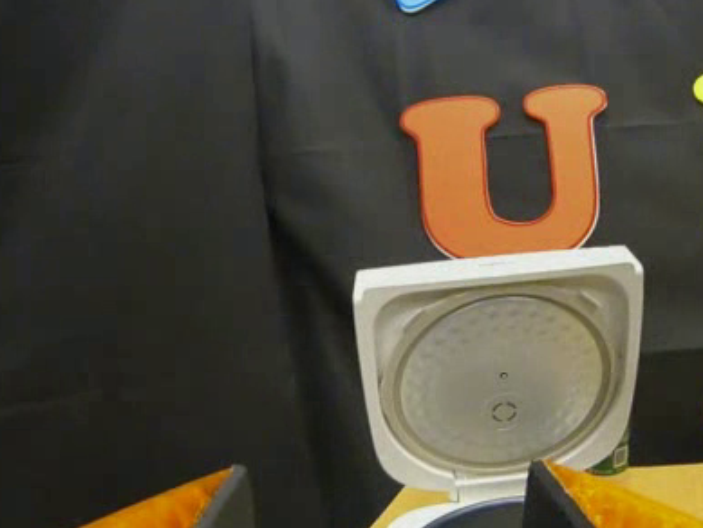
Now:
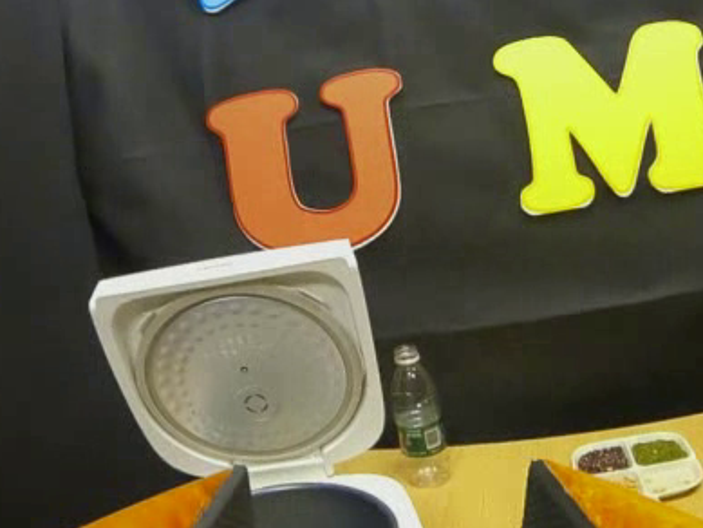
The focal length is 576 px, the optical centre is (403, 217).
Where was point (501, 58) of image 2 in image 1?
[701, 86]
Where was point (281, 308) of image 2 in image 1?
[558, 312]
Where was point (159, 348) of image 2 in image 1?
[421, 347]
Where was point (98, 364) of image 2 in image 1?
[254, 363]
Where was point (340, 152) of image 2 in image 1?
[540, 165]
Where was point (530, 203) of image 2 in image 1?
out of view
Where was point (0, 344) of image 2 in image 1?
[156, 333]
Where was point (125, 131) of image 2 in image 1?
[310, 123]
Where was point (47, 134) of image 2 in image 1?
[227, 118]
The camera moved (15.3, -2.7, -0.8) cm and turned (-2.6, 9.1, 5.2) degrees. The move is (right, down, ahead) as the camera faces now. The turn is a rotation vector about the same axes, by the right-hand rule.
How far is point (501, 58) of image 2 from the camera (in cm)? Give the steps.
Same point in image 1: (701, 86)
Lens distortion: too large to triangulate
Depth by eye ≈ 80.6 cm
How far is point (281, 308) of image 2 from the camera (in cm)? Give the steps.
Same point in image 1: (558, 312)
Lens distortion: too large to triangulate
Depth by eye ≈ 44.8 cm
